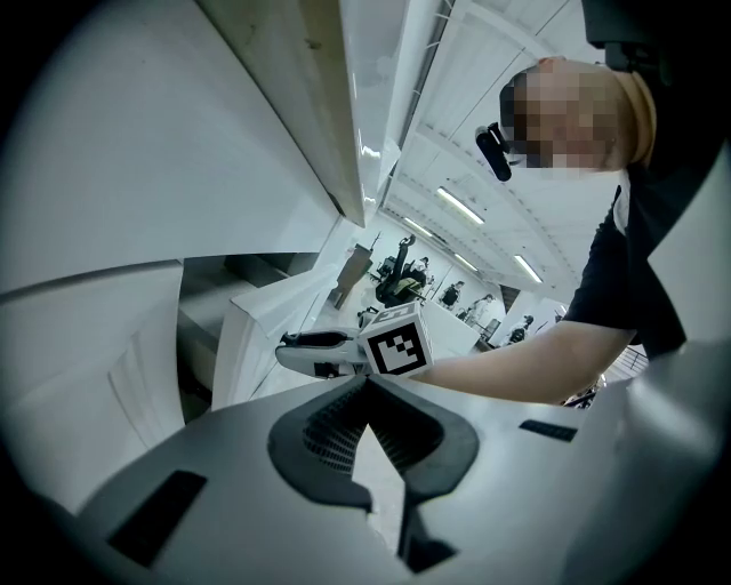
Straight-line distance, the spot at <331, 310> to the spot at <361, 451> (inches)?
57.7 in
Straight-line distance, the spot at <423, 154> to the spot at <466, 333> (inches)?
149.6 in
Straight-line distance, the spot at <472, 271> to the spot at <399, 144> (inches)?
169.6 in
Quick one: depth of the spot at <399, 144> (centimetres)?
256.6 cm
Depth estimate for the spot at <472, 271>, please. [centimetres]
510.5 cm
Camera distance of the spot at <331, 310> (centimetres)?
193.7 cm
